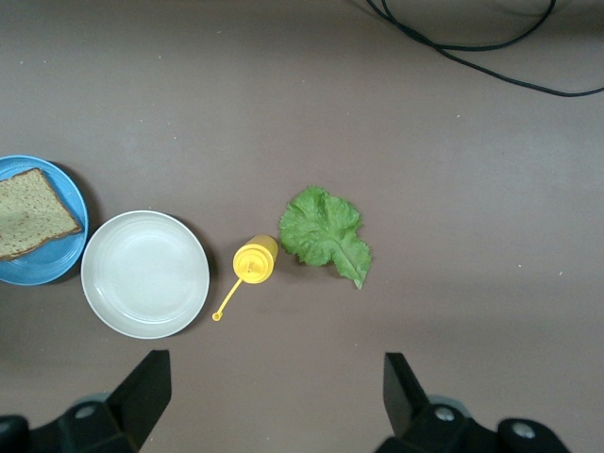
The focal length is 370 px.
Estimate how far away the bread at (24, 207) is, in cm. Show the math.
True span ≈ 11.3 cm
Opposite edges: (12, 177), (41, 245)
Span in the image = √((41 - 12)² + (245 - 177)²) = 74 px
Depth = focal length × true span / span in the image = 370 × 11.3 / 74 = 56.5 cm
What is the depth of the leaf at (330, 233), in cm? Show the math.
True span ≈ 14.1 cm
Opposite edges: (285, 213), (369, 251)
Span in the image = √((369 - 285)² + (251 - 213)²) = 92 px
Depth = focal length × true span / span in the image = 370 × 14.1 / 92 = 56.7 cm
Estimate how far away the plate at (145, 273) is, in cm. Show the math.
True span ≈ 19.8 cm
Opposite edges: (145, 210), (145, 338)
Span in the image = 338 - 210 = 128 px
Depth = focal length × true span / span in the image = 370 × 19.8 / 128 = 57.2 cm
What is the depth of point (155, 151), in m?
0.563
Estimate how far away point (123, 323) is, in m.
0.566
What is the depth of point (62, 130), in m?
0.563
